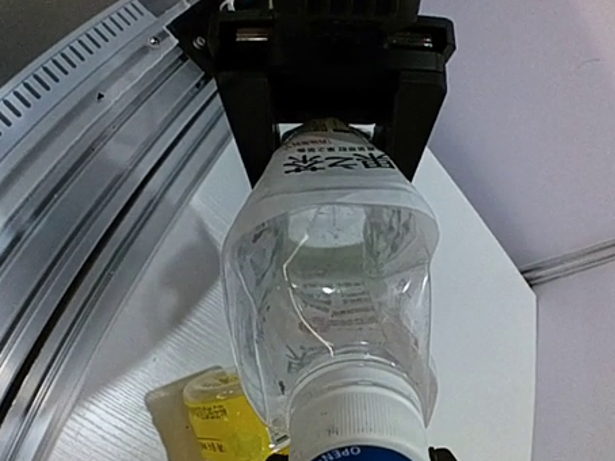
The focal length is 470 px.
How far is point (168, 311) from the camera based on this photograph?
33.2cm

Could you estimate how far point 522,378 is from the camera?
698mm

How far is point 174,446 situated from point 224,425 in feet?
0.221

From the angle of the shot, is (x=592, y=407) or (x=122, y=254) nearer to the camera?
(x=122, y=254)

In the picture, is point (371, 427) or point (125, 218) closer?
point (371, 427)

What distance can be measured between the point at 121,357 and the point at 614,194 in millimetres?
786

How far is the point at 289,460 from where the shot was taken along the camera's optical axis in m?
0.084

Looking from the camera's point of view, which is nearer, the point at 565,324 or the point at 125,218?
the point at 125,218

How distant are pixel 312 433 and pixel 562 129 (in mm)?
719

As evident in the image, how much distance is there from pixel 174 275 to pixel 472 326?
45.8cm

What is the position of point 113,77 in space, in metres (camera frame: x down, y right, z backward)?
(-0.126, -0.163, -0.352)

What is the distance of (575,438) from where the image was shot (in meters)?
0.611

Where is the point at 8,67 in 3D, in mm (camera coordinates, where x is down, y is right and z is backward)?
(-120, -223, -284)

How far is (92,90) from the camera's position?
1.098 ft

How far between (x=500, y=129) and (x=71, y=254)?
2.102 ft

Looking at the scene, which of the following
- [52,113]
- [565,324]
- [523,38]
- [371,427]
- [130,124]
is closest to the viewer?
[371,427]

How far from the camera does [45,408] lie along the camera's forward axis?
0.802 ft

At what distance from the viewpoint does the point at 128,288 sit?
1.031 ft

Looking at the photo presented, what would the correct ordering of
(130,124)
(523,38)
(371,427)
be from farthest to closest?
(523,38)
(130,124)
(371,427)

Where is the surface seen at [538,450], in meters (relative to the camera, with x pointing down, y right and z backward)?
(0.366, 0.378, -0.647)

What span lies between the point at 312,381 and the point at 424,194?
60.4 cm

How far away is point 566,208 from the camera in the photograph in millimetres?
748

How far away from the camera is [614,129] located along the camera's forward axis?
60.9 centimetres
